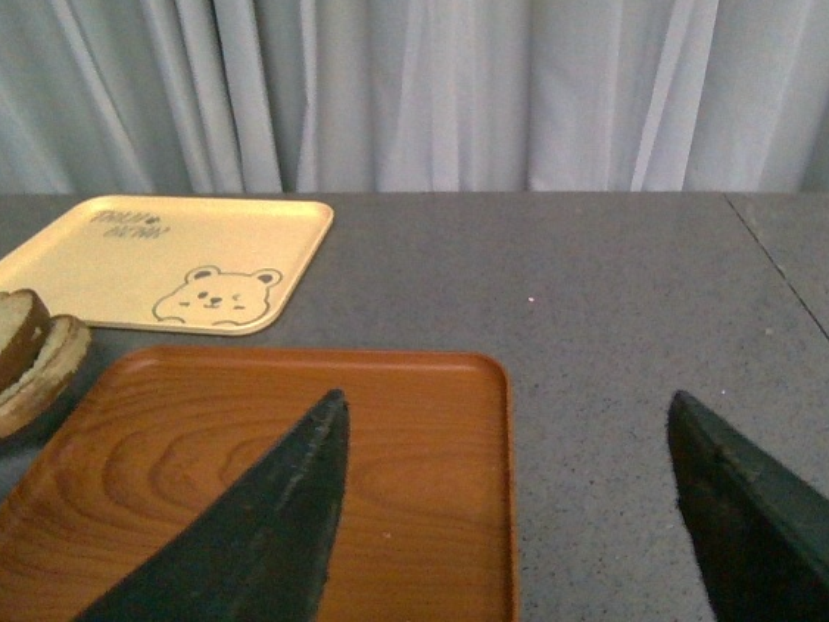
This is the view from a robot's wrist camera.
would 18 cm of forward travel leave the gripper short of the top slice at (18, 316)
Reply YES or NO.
YES.
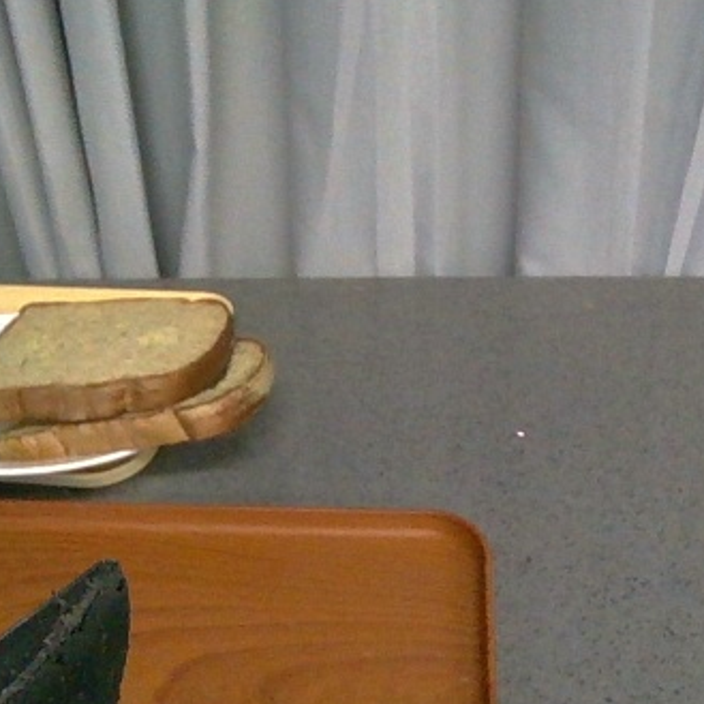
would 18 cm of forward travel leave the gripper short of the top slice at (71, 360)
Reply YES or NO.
YES.
